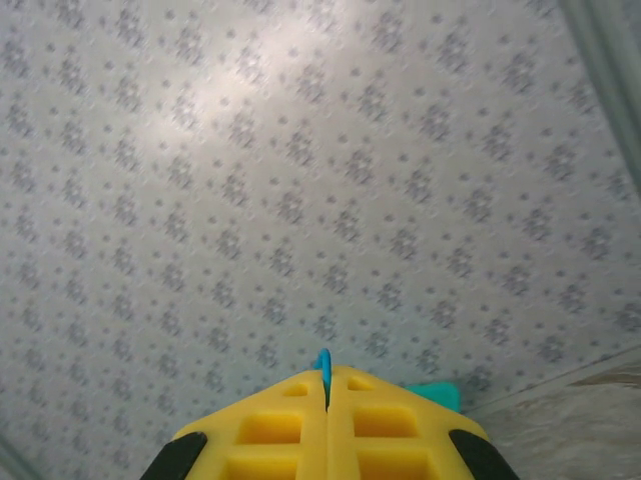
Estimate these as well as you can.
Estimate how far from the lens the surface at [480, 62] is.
49.0cm
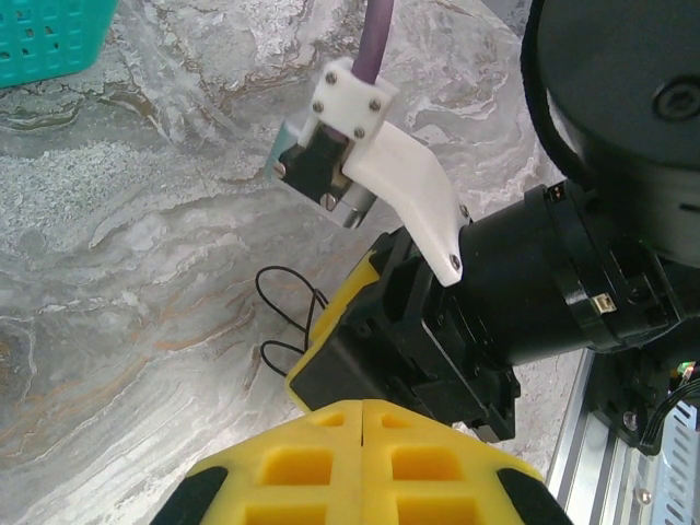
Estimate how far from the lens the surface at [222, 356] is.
22.2cm
